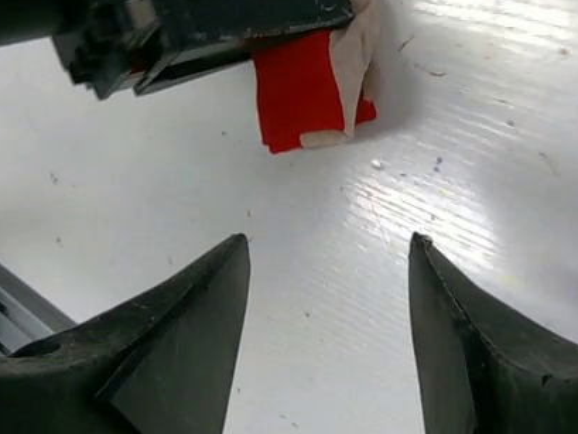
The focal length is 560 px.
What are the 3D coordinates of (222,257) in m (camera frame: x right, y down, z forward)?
(-0.014, 0.009, 0.127)

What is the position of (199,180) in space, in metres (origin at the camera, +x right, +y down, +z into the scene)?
(-0.047, -0.020, 0.301)

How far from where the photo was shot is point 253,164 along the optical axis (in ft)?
0.911

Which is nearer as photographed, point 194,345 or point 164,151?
point 194,345

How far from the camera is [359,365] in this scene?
255mm

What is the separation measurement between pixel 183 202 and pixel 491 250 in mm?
169

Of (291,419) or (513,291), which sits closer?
(513,291)

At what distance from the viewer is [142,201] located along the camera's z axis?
0.330m

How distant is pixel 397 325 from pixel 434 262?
0.128 metres

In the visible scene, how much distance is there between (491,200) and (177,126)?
0.174m

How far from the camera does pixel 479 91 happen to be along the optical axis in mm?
207

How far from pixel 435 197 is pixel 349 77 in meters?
0.060

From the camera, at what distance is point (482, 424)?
63mm

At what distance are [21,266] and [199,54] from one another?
0.949 feet

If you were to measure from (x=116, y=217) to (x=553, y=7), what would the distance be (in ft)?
0.865

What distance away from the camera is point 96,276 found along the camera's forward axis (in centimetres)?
36.3

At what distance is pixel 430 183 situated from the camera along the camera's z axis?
0.224 m

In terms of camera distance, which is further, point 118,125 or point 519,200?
point 118,125

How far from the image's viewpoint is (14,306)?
1.381ft

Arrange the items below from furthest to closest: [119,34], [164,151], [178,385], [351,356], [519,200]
[164,151] → [351,356] → [519,200] → [119,34] → [178,385]

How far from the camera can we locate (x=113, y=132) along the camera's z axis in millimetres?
338

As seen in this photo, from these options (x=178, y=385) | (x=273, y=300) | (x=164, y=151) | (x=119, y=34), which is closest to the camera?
(x=178, y=385)

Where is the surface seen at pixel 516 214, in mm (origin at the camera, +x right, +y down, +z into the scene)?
(87, -1, 205)
